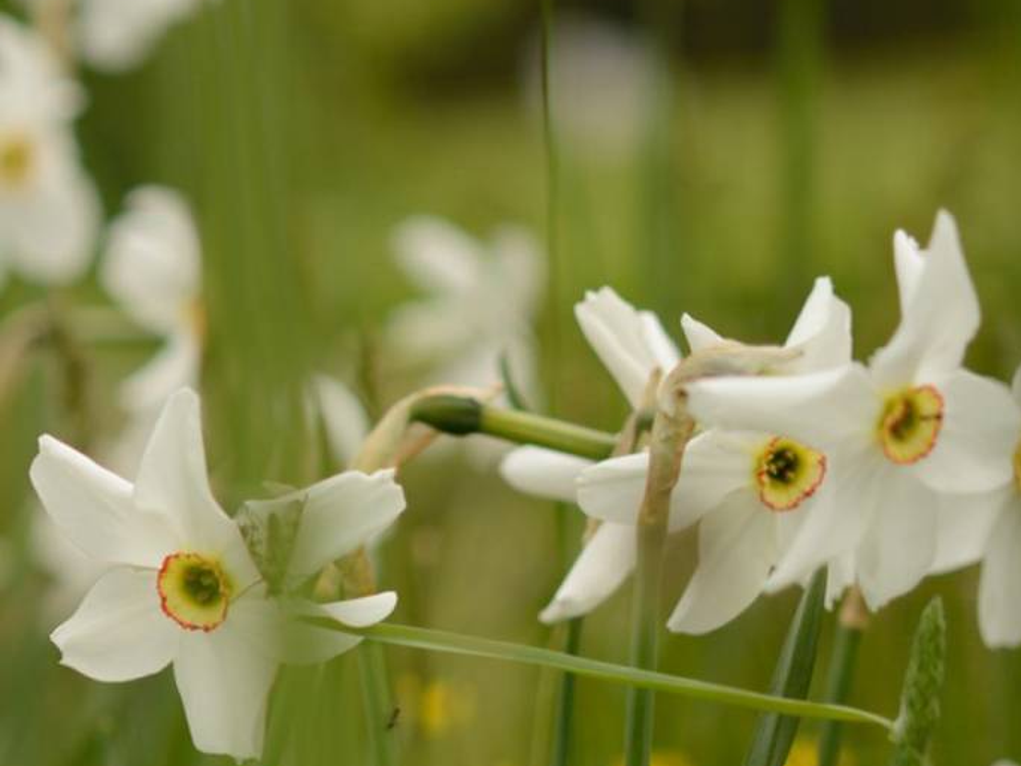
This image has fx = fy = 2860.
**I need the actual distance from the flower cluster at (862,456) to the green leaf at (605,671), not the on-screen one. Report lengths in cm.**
5.6

